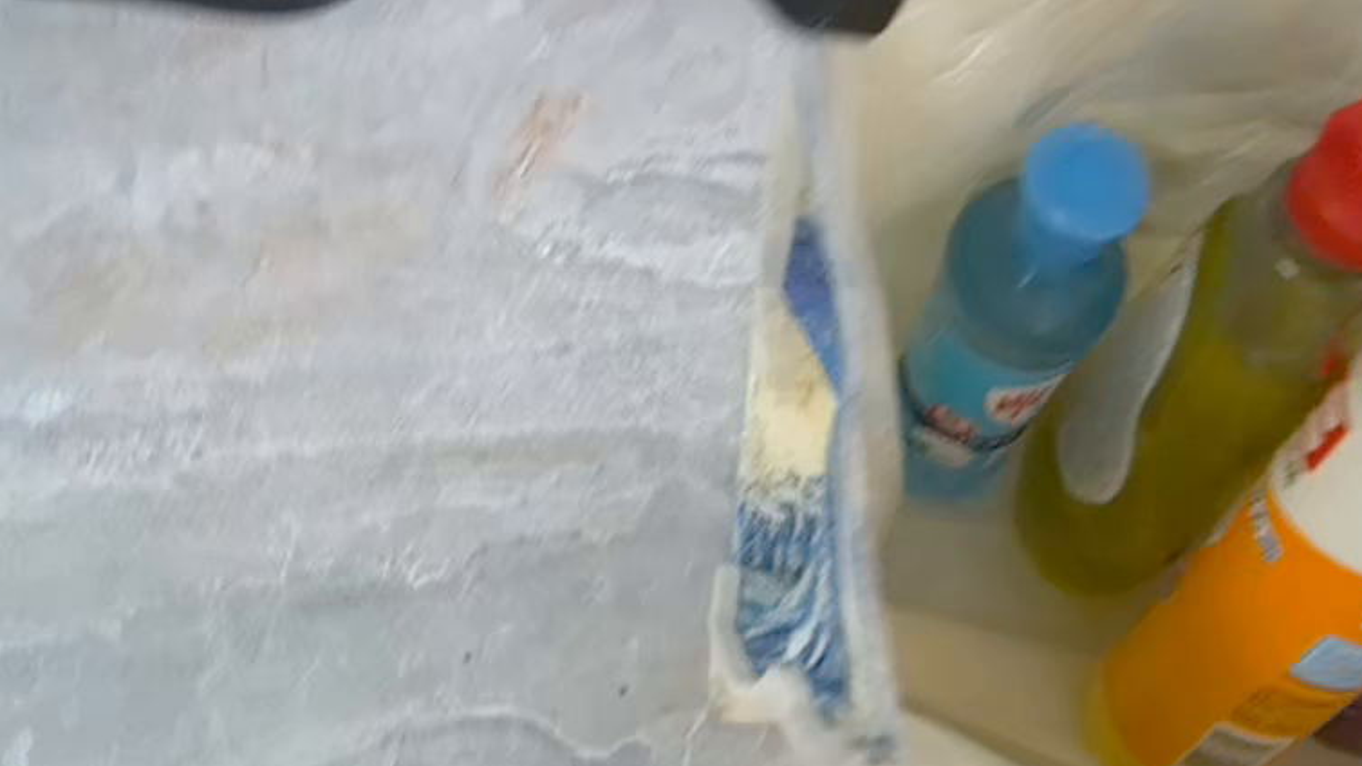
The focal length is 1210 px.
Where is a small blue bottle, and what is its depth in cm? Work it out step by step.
Position in the image: (1039, 280)
Edge pixels: (939, 286), (1093, 344)
Span in pixels = sqrt((1093 - 939)**2 + (344 - 286)**2) = 165 px
Physical span ~ 4.4 cm
Depth = focal length * physical span / span in pixels = 1210 * 4.4 / 165 = 32.3 cm
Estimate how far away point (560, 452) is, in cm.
45.5
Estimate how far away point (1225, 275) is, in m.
0.30
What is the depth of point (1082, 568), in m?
0.41
